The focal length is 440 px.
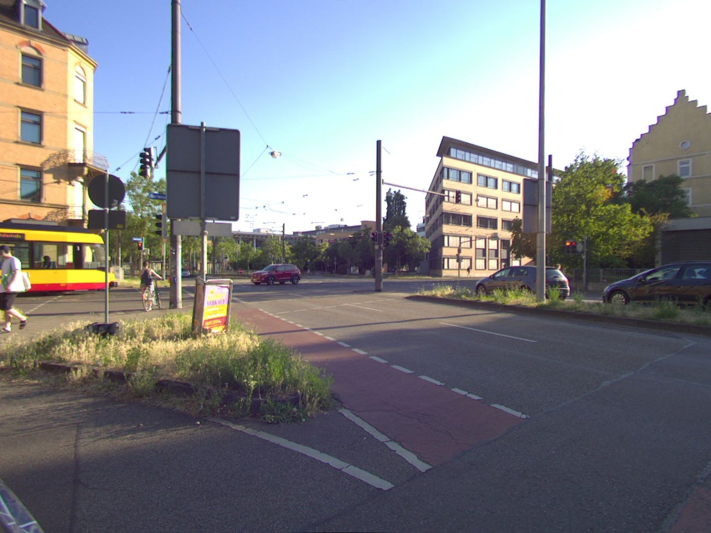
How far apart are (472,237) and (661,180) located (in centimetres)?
3067

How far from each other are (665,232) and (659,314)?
1197 inches

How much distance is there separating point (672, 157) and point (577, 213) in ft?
121

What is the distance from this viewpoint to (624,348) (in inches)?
289

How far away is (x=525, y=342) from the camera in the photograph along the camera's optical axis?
800 centimetres

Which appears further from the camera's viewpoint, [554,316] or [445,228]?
[445,228]

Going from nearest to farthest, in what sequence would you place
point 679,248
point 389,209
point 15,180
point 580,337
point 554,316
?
point 580,337 < point 554,316 < point 15,180 < point 679,248 < point 389,209

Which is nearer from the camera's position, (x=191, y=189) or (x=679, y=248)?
(x=191, y=189)

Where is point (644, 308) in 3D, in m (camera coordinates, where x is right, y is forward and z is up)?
(6.84, 10.71, -0.96)

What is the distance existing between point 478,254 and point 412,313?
218 ft

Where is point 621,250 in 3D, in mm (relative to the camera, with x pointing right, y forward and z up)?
(21552, 36514, 1229)

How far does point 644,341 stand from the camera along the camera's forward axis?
790 cm

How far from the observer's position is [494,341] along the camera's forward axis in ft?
26.9

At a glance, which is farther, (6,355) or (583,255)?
(583,255)

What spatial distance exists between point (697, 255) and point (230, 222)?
135 ft

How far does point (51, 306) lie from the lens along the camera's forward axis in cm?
1543

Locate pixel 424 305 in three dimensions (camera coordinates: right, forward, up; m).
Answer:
(2.35, 15.19, -1.28)

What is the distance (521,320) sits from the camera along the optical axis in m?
10.8

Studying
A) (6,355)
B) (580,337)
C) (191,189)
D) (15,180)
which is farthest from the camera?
(15,180)

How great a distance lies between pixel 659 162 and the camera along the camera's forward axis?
57.9 metres

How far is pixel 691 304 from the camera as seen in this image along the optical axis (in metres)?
9.57

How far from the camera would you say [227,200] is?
313 inches

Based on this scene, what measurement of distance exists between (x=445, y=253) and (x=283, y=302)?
2202 inches
